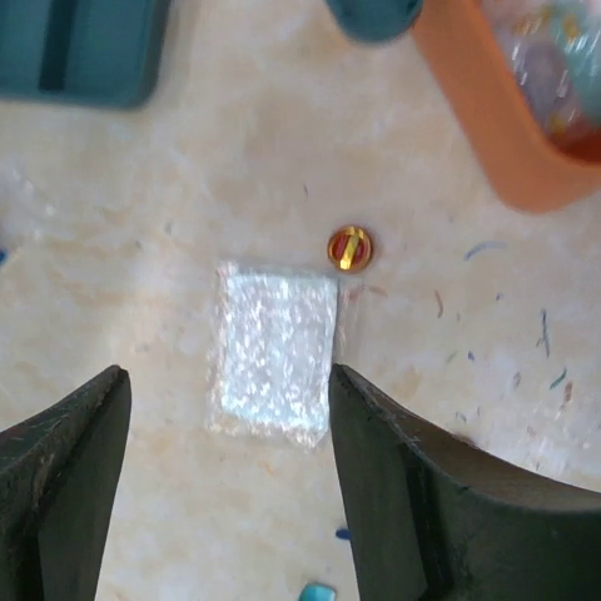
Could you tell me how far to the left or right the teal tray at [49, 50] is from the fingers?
Roughly 5.0 inches left.
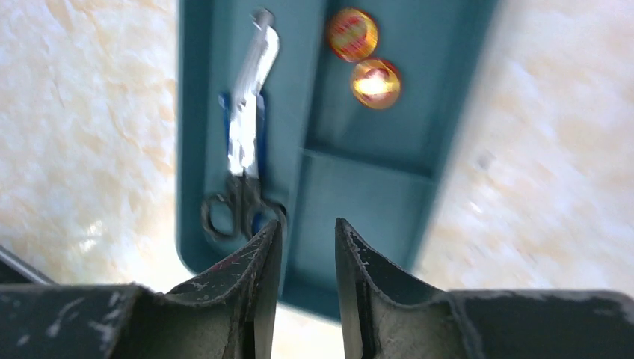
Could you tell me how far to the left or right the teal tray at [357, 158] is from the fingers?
Roughly 1.1 inches right.
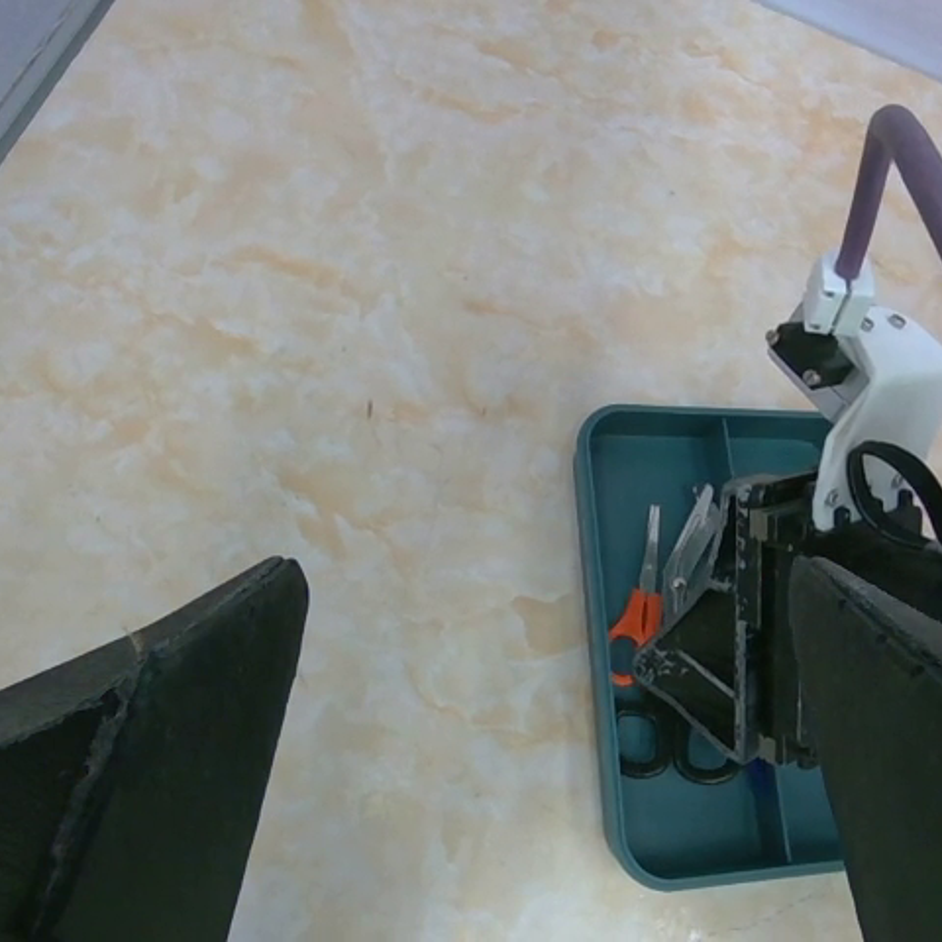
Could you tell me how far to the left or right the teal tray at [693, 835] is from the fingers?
Roughly 2.6 inches right.
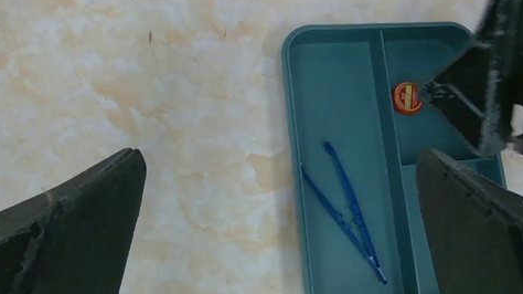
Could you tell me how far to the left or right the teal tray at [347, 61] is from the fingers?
Roughly 2.1 inches right.
